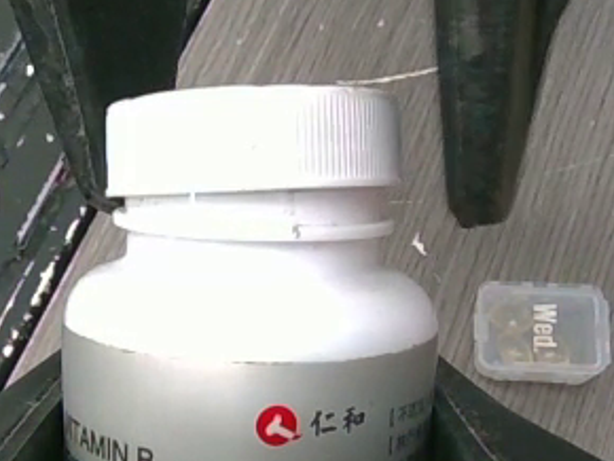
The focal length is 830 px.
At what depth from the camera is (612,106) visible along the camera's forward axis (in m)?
0.310

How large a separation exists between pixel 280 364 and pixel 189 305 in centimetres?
1.3

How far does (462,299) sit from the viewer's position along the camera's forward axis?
0.288 metres

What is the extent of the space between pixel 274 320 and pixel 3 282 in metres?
0.234

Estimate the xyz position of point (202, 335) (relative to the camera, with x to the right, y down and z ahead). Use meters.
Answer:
(-0.012, 0.012, 0.092)

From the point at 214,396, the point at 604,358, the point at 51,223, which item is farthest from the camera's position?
the point at 51,223

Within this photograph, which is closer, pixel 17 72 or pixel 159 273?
pixel 159 273

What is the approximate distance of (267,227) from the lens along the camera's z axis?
9.5 cm

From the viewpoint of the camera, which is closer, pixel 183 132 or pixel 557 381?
pixel 183 132

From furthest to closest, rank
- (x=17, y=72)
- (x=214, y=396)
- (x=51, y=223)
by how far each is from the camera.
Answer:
(x=17, y=72)
(x=51, y=223)
(x=214, y=396)

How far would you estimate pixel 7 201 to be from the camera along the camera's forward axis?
12.24 inches

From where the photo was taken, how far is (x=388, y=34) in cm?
32.7

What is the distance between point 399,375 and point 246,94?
3.7 centimetres

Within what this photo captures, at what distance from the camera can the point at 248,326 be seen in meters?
0.092

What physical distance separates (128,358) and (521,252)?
22.0cm

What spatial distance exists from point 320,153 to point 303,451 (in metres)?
0.034

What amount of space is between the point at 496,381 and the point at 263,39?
0.518ft

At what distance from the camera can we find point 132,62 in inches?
4.79

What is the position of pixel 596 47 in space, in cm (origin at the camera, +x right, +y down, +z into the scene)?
(10.8, -6.8, 31.9)

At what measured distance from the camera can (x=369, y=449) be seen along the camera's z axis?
0.315 ft

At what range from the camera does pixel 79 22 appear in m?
0.110

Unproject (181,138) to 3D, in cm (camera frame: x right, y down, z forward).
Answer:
(-1.5, -1.1, 9.6)

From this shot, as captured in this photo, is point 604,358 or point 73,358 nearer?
point 73,358
